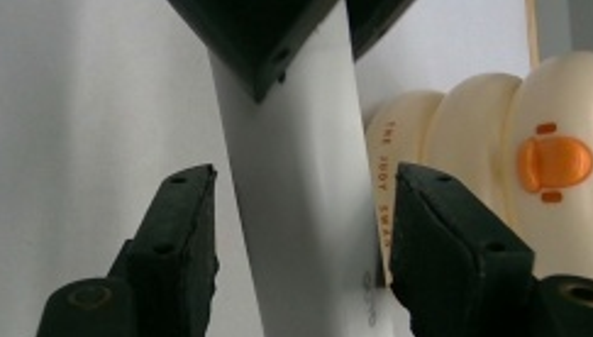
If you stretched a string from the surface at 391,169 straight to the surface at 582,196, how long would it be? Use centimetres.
6.8 centimetres or so.
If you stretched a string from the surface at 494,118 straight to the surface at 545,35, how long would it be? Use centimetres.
144.9 centimetres or so.
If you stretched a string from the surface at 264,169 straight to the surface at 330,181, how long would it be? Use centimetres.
1.1 centimetres or so.
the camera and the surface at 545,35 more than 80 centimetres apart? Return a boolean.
True
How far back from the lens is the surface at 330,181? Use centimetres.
Roughly 8.8 centimetres from the viewpoint.
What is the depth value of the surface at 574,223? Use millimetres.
174 millimetres.
